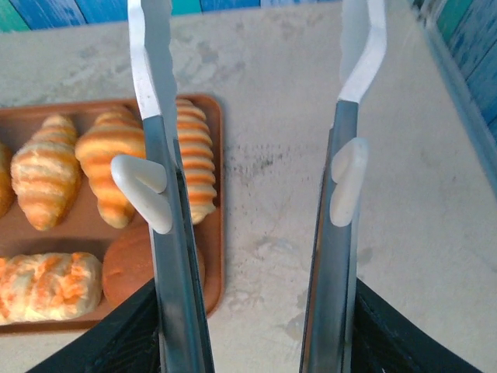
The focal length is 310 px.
Question: Tell me the along-axis distance from the gripper's tips to the rough orange loaf at <194, 134>.
Answer: 24.5 centimeters

Question: Side of the tray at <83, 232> with respect to the end effector: left or right?
Answer: Left

Question: how far are the fingertips from the croissant at <45, 171>?
Answer: 30.7 centimeters

Question: Looking at the gripper, is the rough orange loaf at <194, 134> off to its left or its right?
Answer: Left

Question: What's the approach-axis offset to the tray from the fingertips?
Answer: 19.2 centimeters

